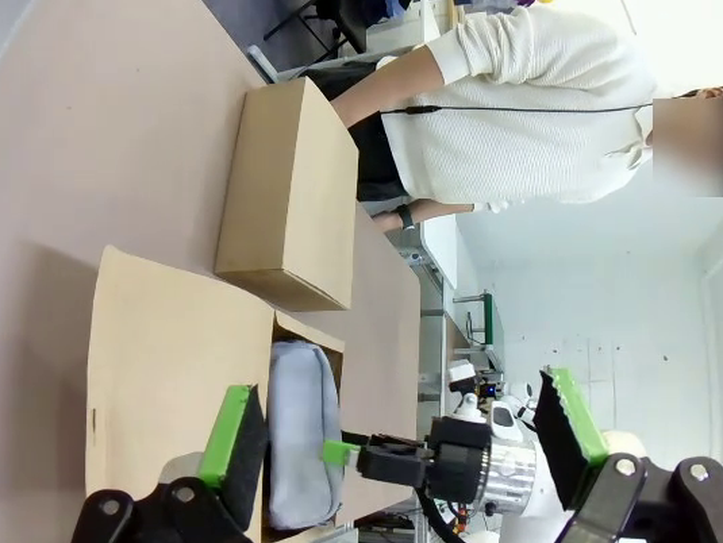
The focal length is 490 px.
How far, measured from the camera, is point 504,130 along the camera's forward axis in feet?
3.011

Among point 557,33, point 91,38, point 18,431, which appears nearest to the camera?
point 18,431

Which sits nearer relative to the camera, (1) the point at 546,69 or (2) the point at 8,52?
(2) the point at 8,52

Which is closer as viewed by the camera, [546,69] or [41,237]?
[41,237]

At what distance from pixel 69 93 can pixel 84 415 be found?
29.2 cm

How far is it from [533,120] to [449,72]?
191 mm

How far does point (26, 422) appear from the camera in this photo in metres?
0.302

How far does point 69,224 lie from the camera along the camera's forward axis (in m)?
0.380

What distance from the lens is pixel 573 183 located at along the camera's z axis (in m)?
0.964

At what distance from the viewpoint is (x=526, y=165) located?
37.57 inches

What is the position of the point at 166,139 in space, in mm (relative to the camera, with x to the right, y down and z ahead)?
(-229, -154, 533)

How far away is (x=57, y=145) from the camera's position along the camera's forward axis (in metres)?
0.367

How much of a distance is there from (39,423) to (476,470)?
16.57 inches

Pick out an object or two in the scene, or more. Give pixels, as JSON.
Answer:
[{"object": "squarer box", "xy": [289, 196]}]

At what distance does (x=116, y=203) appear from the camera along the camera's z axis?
1.458 feet

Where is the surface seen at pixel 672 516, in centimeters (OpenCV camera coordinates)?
(6.3, 5.0, 7.7)

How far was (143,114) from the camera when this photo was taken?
0.491m

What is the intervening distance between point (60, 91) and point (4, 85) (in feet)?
0.222
